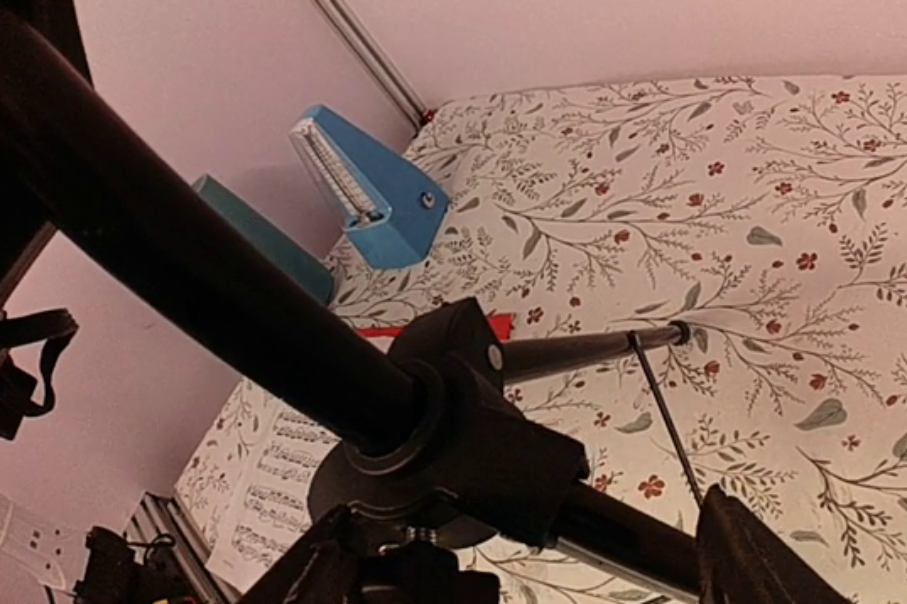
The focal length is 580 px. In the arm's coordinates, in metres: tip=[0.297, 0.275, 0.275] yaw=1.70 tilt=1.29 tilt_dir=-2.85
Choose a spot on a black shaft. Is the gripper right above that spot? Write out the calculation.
Black shaft: at (103, 186)
Spot straight below the gripper: (559, 544)
Offset right in the picture ~ -0.022 m
Offset up in the picture ~ 0.022 m
Picture right, in the arm's axes = (cos(yaw), sin(yaw)) = (cos(1.70), sin(1.70)) = (-0.129, 0.992)
Picture up, in the arm's axes = (-sin(yaw), cos(yaw)) = (-0.992, -0.129)
Move = offset right * picture right + offset up * picture up = -0.022 * (-0.129, 0.992) + 0.022 * (-0.992, -0.129) = (-0.019, -0.025) m
Goal = tip + move = (0.297, 0.275) + (-0.019, -0.025) = (0.278, 0.250) m
Distance to move = sqrt((-0.019)**2 + (-0.025)**2) = 0.031 m
Lined up (within 0.02 m)? 0.031 >= 0.02, so no
